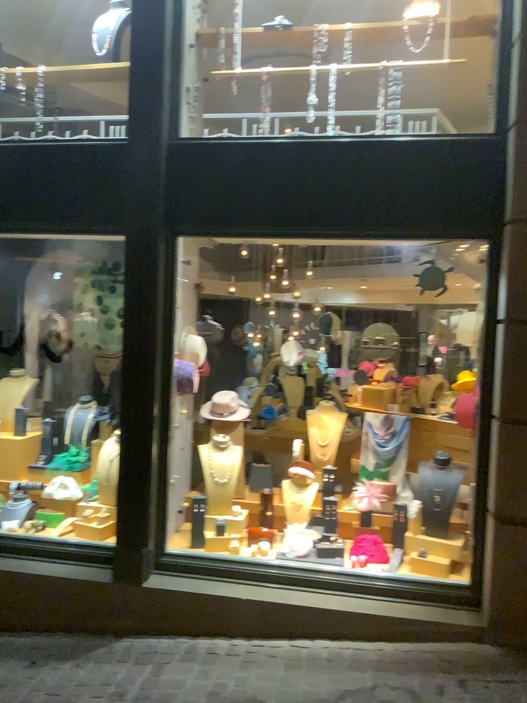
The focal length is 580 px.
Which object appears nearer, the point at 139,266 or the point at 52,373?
the point at 139,266

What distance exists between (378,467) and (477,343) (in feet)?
4.32

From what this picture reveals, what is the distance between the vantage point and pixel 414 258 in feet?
10.1

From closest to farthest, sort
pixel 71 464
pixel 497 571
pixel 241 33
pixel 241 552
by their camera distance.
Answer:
pixel 497 571
pixel 241 552
pixel 241 33
pixel 71 464

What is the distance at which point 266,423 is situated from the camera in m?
3.91

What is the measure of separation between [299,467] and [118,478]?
3.96 ft

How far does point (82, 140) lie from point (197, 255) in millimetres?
1417

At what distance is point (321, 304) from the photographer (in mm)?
3164

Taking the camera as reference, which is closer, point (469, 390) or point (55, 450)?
point (469, 390)

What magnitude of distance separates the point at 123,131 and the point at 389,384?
204 centimetres

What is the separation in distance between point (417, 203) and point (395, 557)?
6.42ft

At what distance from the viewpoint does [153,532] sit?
3283 mm

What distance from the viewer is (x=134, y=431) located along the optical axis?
10.5 ft

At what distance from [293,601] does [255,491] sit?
971mm

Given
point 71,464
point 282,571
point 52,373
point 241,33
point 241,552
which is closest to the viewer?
point 282,571

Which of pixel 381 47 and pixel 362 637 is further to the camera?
pixel 381 47

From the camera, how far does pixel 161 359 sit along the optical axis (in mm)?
3258

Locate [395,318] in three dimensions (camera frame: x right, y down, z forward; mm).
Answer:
(706, -134, 3107)

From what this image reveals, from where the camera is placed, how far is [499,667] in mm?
2648

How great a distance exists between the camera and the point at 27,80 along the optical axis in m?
3.70

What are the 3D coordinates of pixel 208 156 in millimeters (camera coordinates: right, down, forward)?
(-292, -1017, 3174)

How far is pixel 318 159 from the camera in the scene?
10.1 feet

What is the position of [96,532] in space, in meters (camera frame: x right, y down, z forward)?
(-1.00, 1.13, 3.50)
